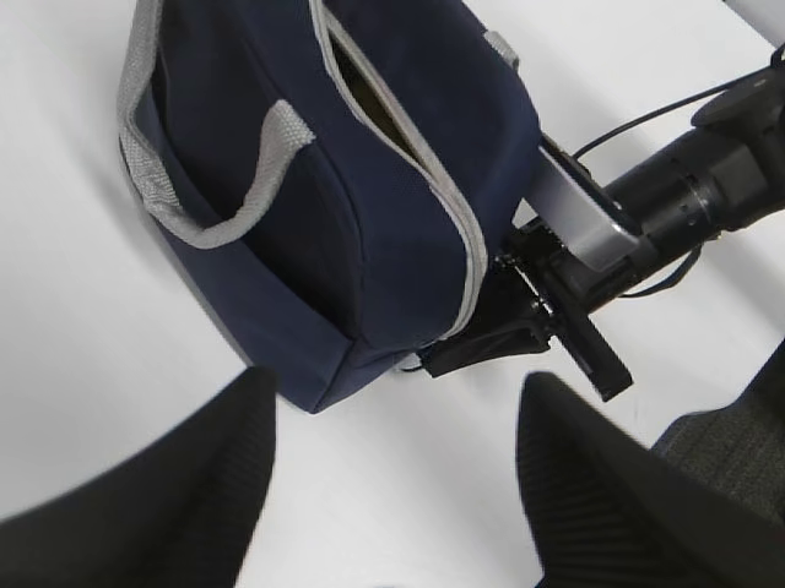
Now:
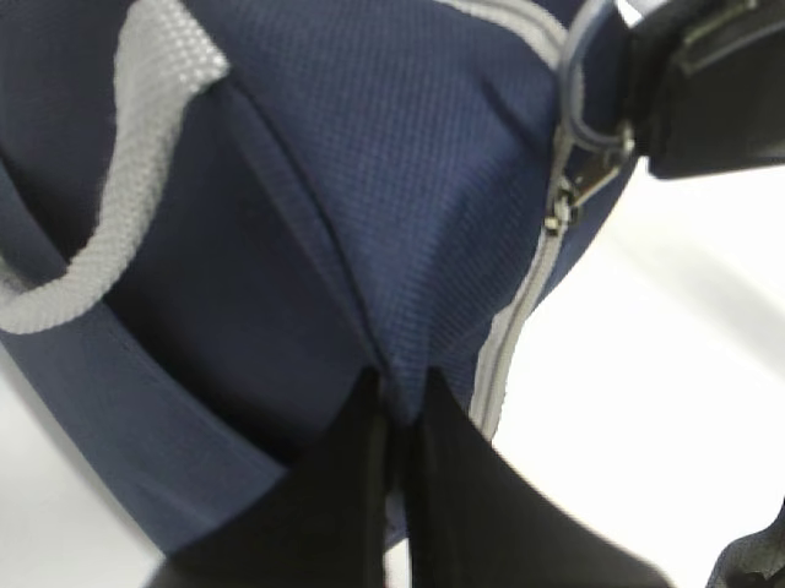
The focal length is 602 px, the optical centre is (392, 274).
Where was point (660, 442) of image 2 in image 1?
[628, 344]
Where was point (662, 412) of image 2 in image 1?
[636, 323]
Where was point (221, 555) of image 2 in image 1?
on the gripper
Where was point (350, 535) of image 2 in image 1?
on the gripper
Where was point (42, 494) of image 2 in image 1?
[200, 329]
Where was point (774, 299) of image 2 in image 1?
[773, 243]
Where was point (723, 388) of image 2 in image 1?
[697, 310]
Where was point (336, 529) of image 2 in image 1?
on the gripper
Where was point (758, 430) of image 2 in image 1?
[722, 344]
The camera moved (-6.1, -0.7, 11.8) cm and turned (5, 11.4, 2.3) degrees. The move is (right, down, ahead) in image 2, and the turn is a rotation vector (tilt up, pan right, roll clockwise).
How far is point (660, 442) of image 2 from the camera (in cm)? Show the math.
Match in image 1: (628, 344)
Lens distortion: small
Without the rotation = (628, 344) rotated by (-5, -11.4, -2.3) degrees = (504, 386)
Parallax in x = 504 - 660 = -156 px
Pixels from centre = 504 - 392 = 112 px
Depth = (focal length * move right - pixels from centre * move ahead) / parallax = (602 * (-6.1) - 112 * 11.8) / (-156) = (-3672.2 - 1321.6) / (-156) = -4993.8 / (-156) = 32.0 cm
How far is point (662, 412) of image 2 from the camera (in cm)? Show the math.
Match in image 1: (636, 323)
Lens distortion: small
Without the rotation = (636, 323) rotated by (-5, -11.4, -2.3) degrees = (510, 365)
Parallax in x = 510 - 662 = -152 px
Pixels from centre = 510 - 392 = 118 px
Depth = (focal length * move right - pixels from centre * move ahead) / parallax = (602 * (-6.1) - 118 * 11.8) / (-152) = (-3672.2 - 1392.4) / (-152) = -5064.6 / (-152) = 33.3 cm
